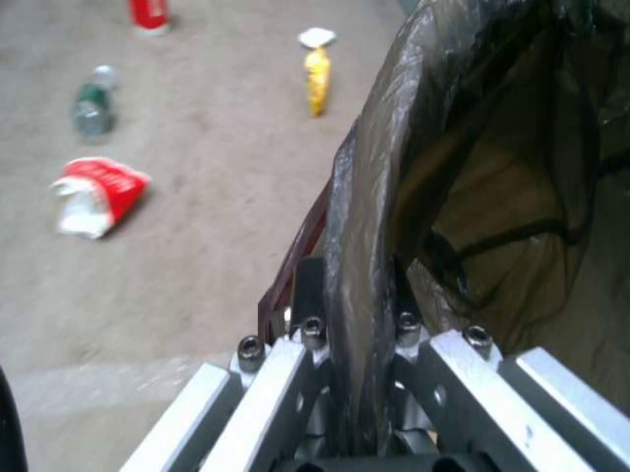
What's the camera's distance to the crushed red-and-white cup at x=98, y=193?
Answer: around 53.5cm
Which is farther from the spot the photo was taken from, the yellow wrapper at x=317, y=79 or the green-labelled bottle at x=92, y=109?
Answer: the yellow wrapper
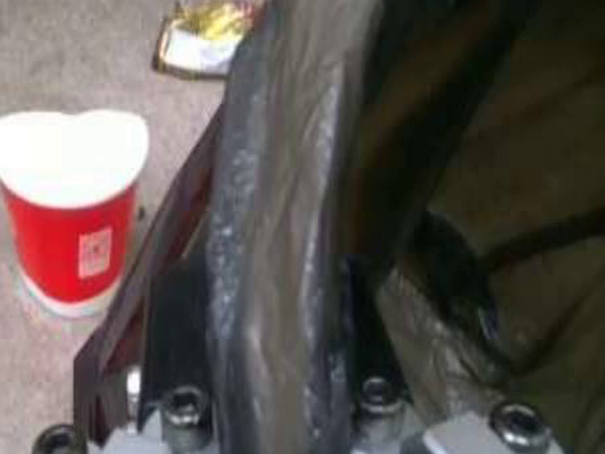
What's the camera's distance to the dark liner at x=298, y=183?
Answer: around 10.9cm
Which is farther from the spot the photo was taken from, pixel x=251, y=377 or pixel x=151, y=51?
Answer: pixel x=151, y=51
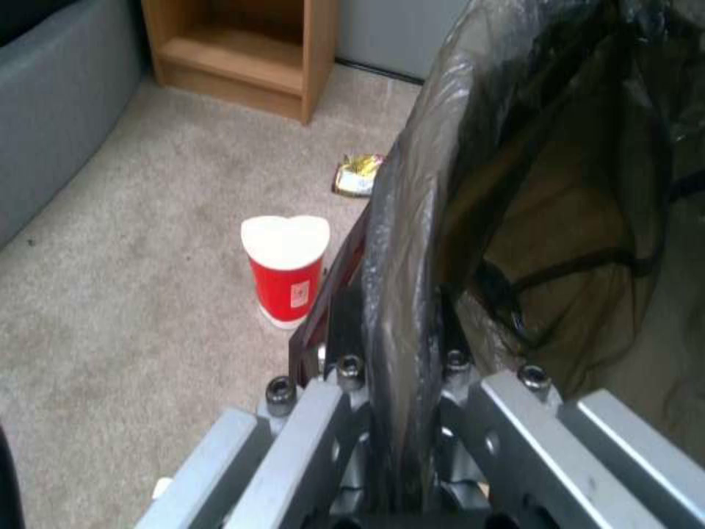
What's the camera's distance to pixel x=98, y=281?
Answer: around 55.9cm
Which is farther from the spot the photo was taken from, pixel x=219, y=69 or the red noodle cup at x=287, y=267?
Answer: pixel x=219, y=69
